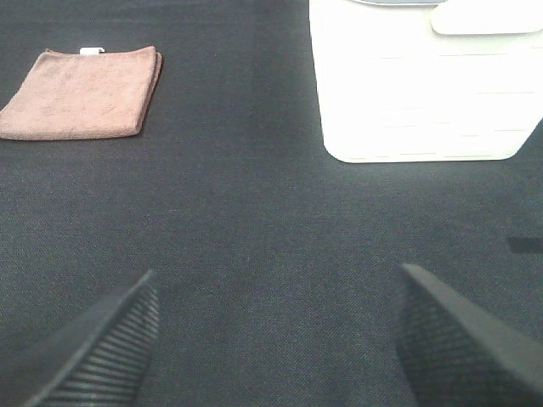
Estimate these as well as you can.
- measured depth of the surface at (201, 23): 25.5 inches
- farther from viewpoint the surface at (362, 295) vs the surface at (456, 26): the surface at (362, 295)
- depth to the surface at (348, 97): 15.5 inches
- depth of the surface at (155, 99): 21.4 inches
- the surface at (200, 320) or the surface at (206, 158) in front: the surface at (200, 320)
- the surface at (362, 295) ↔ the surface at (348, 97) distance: 7.1 inches
